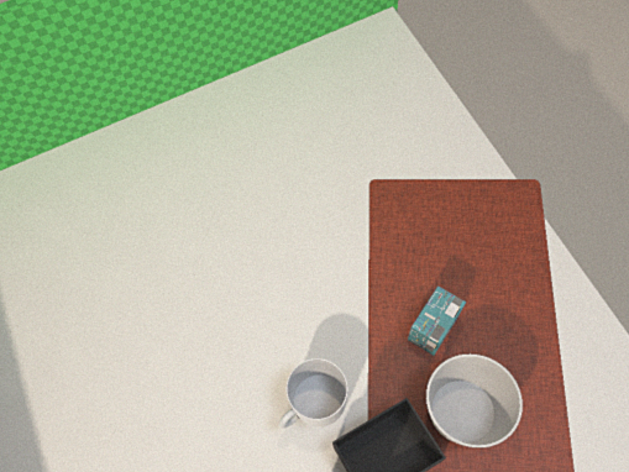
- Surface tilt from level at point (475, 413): 0 degrees
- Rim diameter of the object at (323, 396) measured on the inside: 8 centimetres
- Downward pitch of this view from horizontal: 64 degrees
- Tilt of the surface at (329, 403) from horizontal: 0 degrees
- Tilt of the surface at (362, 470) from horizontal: 0 degrees
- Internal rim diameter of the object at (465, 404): 12 centimetres
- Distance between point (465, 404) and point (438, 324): 13 centimetres
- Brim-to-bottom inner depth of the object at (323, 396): 8 centimetres
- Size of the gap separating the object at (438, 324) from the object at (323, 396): 13 centimetres
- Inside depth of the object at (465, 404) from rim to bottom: 9 centimetres
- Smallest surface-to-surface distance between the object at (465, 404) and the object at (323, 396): 11 centimetres
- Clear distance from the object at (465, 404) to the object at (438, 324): 3 centimetres
